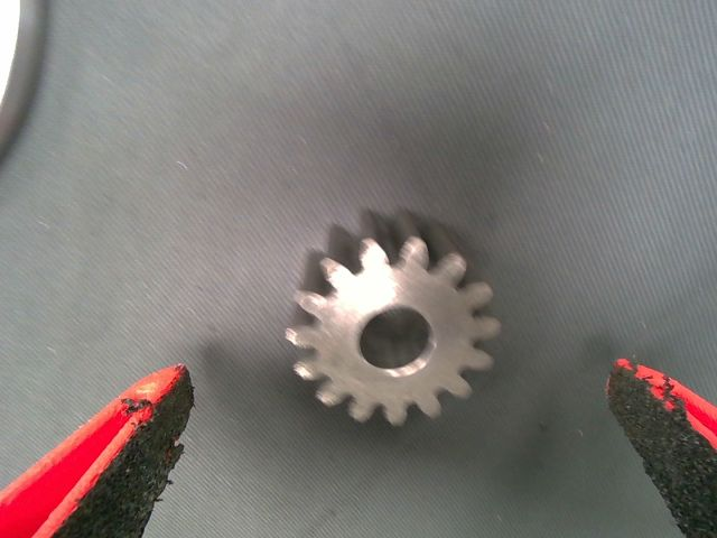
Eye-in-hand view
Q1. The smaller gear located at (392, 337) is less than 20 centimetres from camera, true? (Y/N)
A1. Y

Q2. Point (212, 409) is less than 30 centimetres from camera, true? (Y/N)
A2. Y

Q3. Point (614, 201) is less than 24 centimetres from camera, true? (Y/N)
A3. Y

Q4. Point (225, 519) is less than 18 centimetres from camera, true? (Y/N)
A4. Y

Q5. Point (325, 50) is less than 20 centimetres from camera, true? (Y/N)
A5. Y

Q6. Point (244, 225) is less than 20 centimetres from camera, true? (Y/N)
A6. Y

